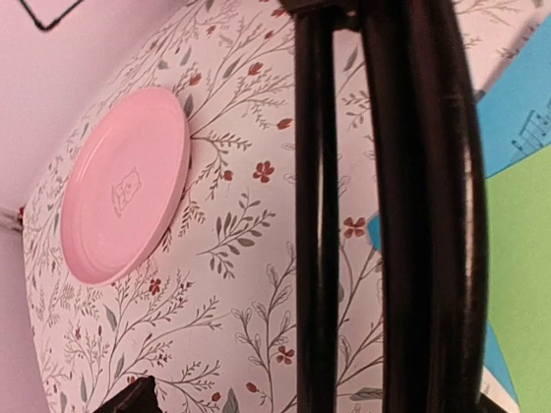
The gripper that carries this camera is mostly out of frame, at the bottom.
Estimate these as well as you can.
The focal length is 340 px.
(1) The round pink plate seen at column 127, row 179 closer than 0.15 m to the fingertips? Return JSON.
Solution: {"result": false}
